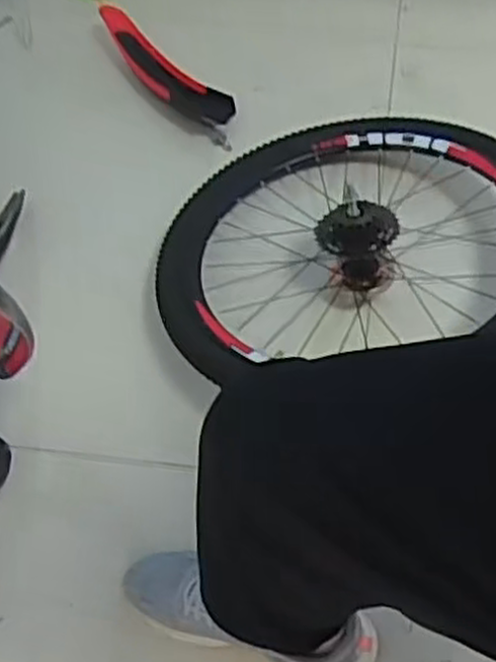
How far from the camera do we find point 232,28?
1.248 m

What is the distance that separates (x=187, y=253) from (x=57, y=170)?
24.5 centimetres

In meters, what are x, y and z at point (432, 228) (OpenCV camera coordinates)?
(0.238, -0.130, 1.011)

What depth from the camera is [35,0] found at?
122.4 centimetres

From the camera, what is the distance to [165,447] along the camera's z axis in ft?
3.127

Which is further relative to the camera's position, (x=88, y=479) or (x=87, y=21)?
(x=87, y=21)

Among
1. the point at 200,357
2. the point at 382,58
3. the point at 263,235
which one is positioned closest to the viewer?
the point at 200,357

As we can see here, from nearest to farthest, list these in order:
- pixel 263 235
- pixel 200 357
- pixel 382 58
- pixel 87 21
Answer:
1. pixel 200 357
2. pixel 263 235
3. pixel 87 21
4. pixel 382 58

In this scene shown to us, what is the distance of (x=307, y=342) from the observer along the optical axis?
103.4 centimetres

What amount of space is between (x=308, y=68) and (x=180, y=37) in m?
0.206

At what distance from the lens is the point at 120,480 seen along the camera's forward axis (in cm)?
95.7

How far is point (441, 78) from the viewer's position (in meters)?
1.239

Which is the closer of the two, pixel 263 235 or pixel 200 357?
pixel 200 357

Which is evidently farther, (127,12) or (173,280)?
(127,12)

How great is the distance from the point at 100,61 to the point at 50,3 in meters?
0.132

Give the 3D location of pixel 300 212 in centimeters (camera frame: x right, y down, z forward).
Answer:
(7.2, -15.7, 107.3)

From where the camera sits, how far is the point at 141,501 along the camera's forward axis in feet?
3.140

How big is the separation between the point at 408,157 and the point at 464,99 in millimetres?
181

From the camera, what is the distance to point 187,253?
3.402 ft

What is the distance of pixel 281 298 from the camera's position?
995 mm

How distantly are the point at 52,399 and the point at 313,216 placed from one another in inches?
16.43

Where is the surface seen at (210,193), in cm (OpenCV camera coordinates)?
(-5.0, -18.5, 109.8)

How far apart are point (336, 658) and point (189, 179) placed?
0.704 m
